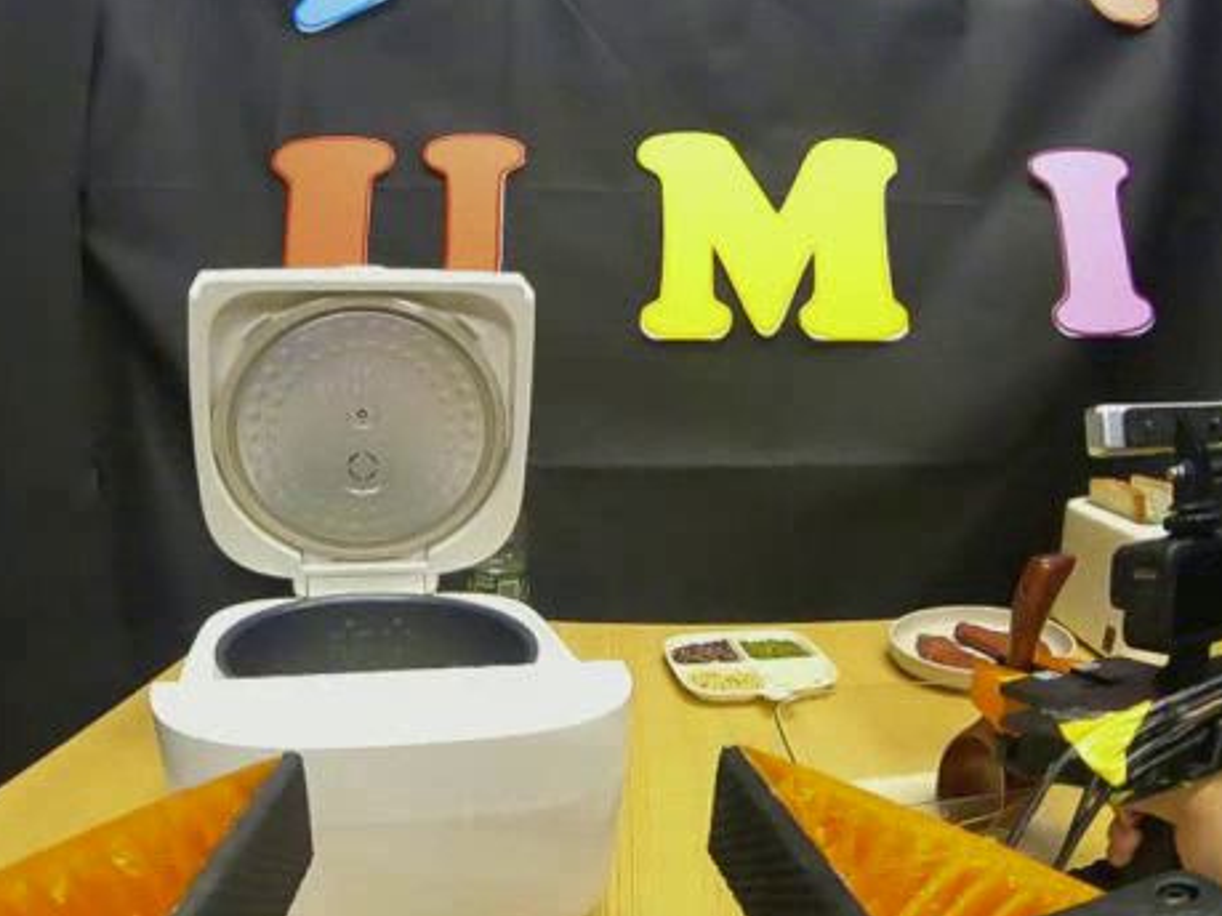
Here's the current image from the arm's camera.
Estimate the lid near <355, 366>'s real width, not how big it looks in the image. (Unit: cm) Answer: 22 centimeters
Quick check: how far is the lid near <355, 366> from the plate near <957, 613>? (Unit: cm) Answer: 69 centimeters
